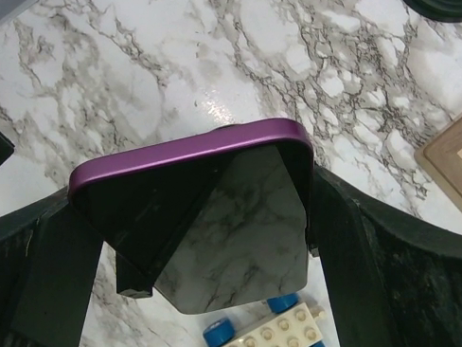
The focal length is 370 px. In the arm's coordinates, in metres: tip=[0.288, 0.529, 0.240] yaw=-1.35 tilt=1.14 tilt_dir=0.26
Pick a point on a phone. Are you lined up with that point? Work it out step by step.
Phone: at (183, 206)
Spot straight below the gripper: (209, 174)
Gap right in the picture ≈ -0.007 m
Gap up in the picture ≈ -0.014 m
Picture right, in the arm's axes = (cos(yaw), sin(yaw)) = (cos(-1.35), sin(-1.35)) = (0.219, -0.976)
Picture up, in the arm's axes = (-sin(yaw), cos(yaw)) = (0.976, 0.219)
Move = gap right · picture right + gap up · picture up = -0.007 · (0.219, -0.976) + (-0.014) · (0.976, 0.219) = (-0.015, 0.004) m
New position = tip + move = (0.288, 0.529) + (-0.015, 0.004) = (0.273, 0.533) m
Distance to move = √((-0.015)² + 0.004²) = 0.016 m
Lined up (within 0.02 m)? 0.016 < 0.02, so yes
